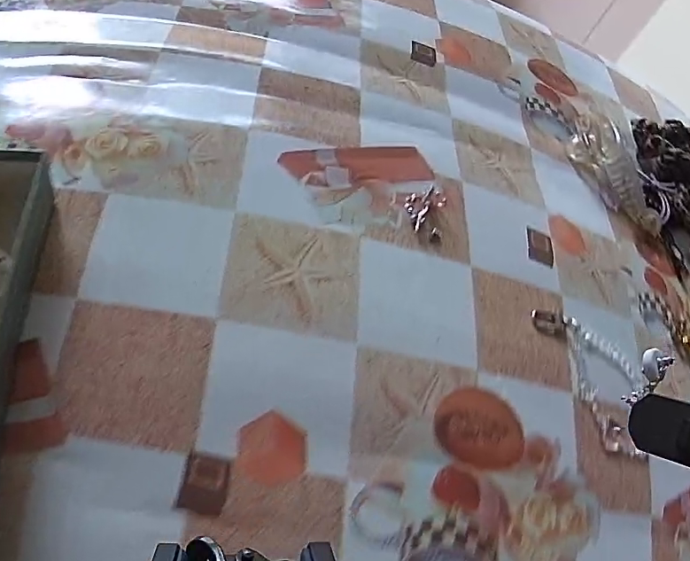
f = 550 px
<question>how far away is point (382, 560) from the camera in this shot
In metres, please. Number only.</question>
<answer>0.211</answer>
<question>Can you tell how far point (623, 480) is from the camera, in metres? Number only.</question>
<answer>0.274</answer>
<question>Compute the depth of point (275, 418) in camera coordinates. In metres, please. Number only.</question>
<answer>0.228</answer>
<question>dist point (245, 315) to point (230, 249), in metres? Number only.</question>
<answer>0.037</answer>
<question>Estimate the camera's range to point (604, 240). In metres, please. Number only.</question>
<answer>0.368</answer>
